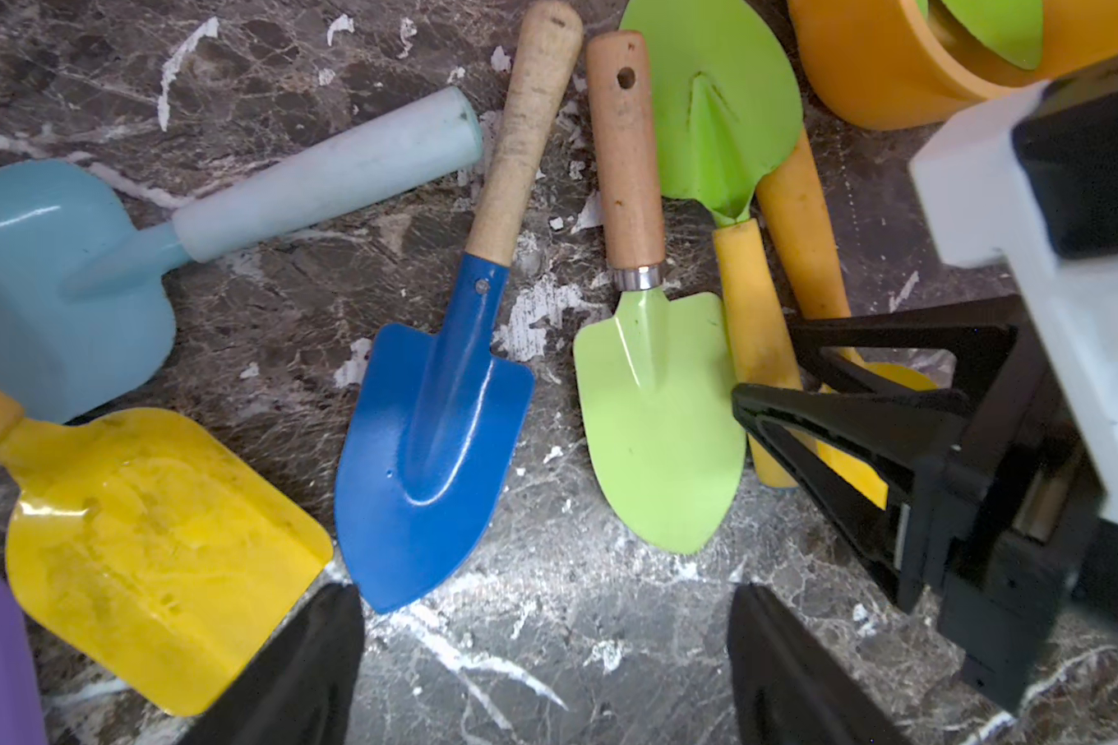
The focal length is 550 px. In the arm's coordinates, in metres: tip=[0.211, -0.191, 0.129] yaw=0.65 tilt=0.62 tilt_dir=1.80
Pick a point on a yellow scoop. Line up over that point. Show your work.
Yellow scoop: at (164, 557)
Going straight down, the gripper lands at: (456, 475)
Offset right in the image ~ -0.096 m
Offset up in the image ~ -0.022 m
Image right, in the arm's axes = (cos(yaw), sin(yaw)) = (cos(0.65), sin(0.65)) = (0.796, 0.605)
Image up, in the arm's axes = (-sin(yaw), cos(yaw)) = (-0.605, 0.796)
Move = offset right * image right + offset up * image up = -0.096 * (0.796, 0.605) + (-0.022) * (-0.605, 0.796) = (-0.063, -0.076) m
New position = tip + move = (0.211, -0.191) + (-0.063, -0.076) = (0.148, -0.267) m
Distance to move = sqrt((-0.063)**2 + (-0.076)**2) = 0.099 m
Lined up to begin with (within 0.02 m)? 0.099 >= 0.02, so no
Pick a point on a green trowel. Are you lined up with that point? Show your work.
Green trowel: at (657, 379)
Going straight down, the gripper lands at: (456, 475)
Offset right in the image ~ 0.080 m
Offset up in the image ~ 0.032 m
Image right, in the arm's axes = (cos(yaw), sin(yaw)) = (cos(0.65), sin(0.65)) = (0.796, 0.605)
Image up, in the arm's axes = (-sin(yaw), cos(yaw)) = (-0.605, 0.796)
Move = offset right * image right + offset up * image up = 0.080 * (0.796, 0.605) + 0.032 * (-0.605, 0.796) = (0.044, 0.074) m
New position = tip + move = (0.211, -0.191) + (0.044, 0.074) = (0.255, -0.117) m
Distance to move = sqrt(0.044**2 + 0.074**2) = 0.086 m
Lined up (within 0.02 m)? 0.086 >= 0.02, so no
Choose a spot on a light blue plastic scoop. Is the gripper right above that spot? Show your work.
Light blue plastic scoop: at (11, 263)
Going straight down, the gripper lands at: (456, 475)
Offset right in the image ~ -0.139 m
Offset up in the image ~ 0.069 m
Image right, in the arm's axes = (cos(yaw), sin(yaw)) = (cos(0.65), sin(0.65)) = (0.796, 0.605)
Image up, in the arm's axes = (-sin(yaw), cos(yaw)) = (-0.605, 0.796)
Move = offset right * image right + offset up * image up = -0.139 * (0.796, 0.605) + 0.069 * (-0.605, 0.796) = (-0.152, -0.029) m
New position = tip + move = (0.211, -0.191) + (-0.152, -0.029) = (0.059, -0.220) m
Distance to move = sqrt((-0.152)**2 + (-0.029)**2) = 0.155 m
Lined up (within 0.02 m)? 0.155 >= 0.02, so no
